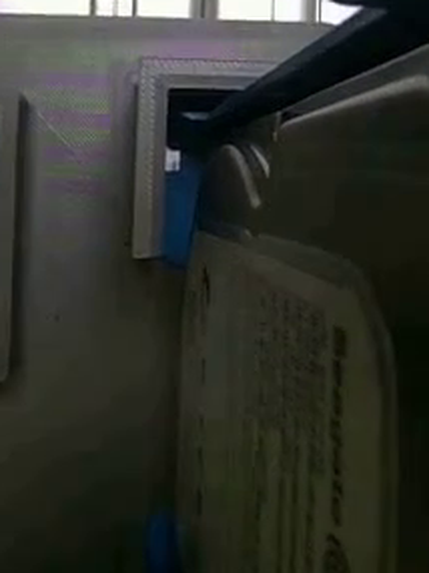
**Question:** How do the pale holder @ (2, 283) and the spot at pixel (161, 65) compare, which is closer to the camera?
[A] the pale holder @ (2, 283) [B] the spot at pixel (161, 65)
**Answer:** B

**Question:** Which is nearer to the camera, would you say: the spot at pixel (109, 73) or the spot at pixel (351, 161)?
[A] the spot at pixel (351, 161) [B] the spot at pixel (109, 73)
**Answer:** A

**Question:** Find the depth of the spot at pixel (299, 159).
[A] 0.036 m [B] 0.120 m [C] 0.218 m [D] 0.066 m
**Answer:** D

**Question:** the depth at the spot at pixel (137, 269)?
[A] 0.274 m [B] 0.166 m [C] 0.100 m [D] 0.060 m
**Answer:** B

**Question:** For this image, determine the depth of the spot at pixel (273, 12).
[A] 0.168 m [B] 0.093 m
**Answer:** A

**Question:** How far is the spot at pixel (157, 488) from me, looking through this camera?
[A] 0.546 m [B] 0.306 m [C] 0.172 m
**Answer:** C

